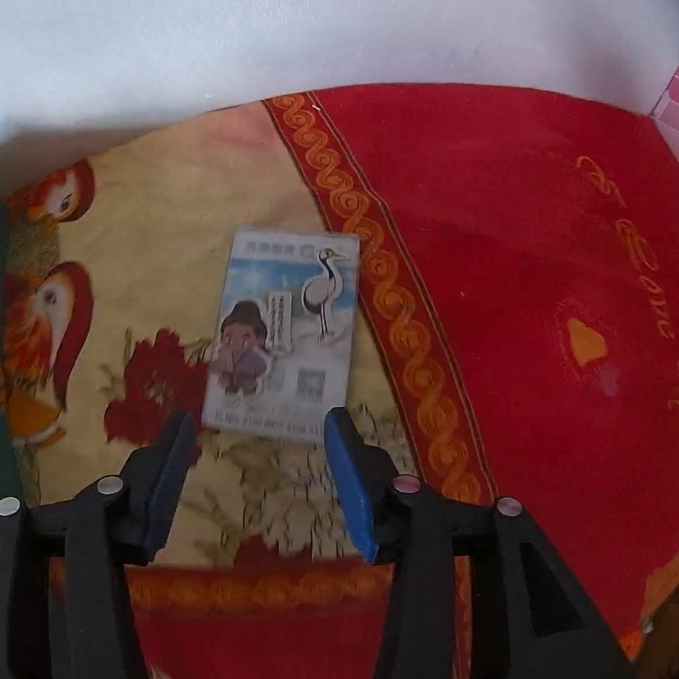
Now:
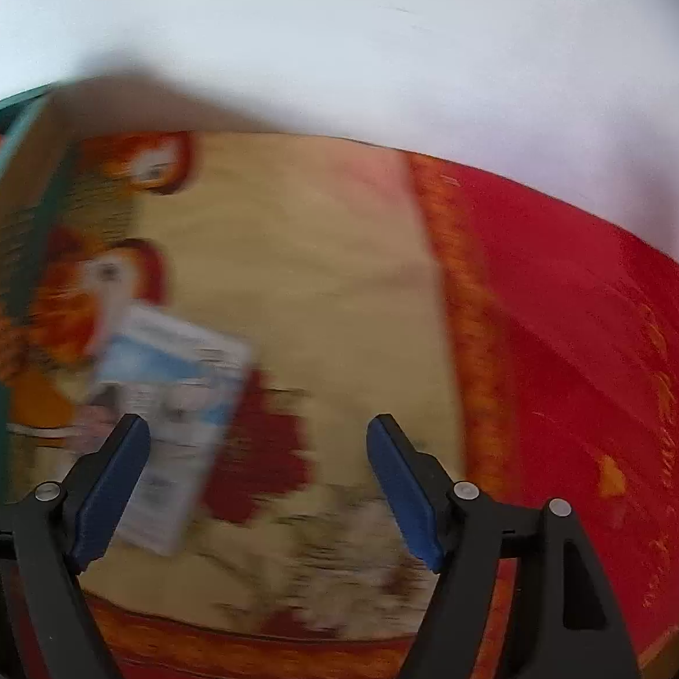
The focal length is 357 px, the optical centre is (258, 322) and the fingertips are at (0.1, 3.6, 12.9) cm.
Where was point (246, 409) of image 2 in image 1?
[170, 367]
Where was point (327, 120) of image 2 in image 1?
[186, 102]
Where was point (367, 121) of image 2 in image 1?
[221, 89]
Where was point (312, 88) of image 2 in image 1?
[160, 84]
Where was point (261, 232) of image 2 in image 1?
[152, 220]
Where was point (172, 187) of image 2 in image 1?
[81, 211]
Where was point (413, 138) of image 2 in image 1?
[269, 85]
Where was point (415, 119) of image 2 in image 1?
[261, 68]
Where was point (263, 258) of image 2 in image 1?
[158, 241]
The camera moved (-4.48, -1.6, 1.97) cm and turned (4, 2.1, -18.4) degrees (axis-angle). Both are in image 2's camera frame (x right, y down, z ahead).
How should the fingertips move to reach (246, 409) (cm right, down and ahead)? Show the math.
Same point in image 1: (170, 367)
Lens distortion: small
With the camera's turn undone = (170, 367) rotated by (-4, -2.1, 18.4) degrees = (141, 360)
Parallax in x = 141 - 246 = -105 px
Pixels from centre = 141 - 258 = -117 px
Depth = (focal length * move right - pixels from centre * move ahead) / parallax = (357 * (-4.48) - (-117) * 1.97) / (-105) = (-1599.36 - (-230.49)) / (-105) = -1368.87 / (-105) = 13.0 cm
Right of the camera = (x - centre x) * depth / focal length = (246 - 258) * 13.0 / 357 = -0.4 cm
Down from the camera = (y - centre y) * depth / focal length = (409 - 322) * 13.0 / 357 = 3.2 cm
Offset = (right, down, depth) - fingertips = (-0.4, 3.2, 13.0) - (0.1, 3.6, 12.9) = (-0.5, -0.4, 0.1) cm
Would the fingertips close on that exact spot? yes
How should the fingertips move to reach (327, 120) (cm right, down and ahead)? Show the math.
Same point in image 1: (186, 102)
Lens distortion: too large to triangulate
Depth by eye ~ 16.8 cm
Right of the camera ~ 3.7 cm
Down from the camera ~ -10.9 cm
Offset = (right, down, depth) - fingertips = (3.7, -10.9, 16.8) - (0.1, 3.6, 12.9) = (3.6, -14.5, 3.9) cm
Would the fingertips close on that exact spot? no
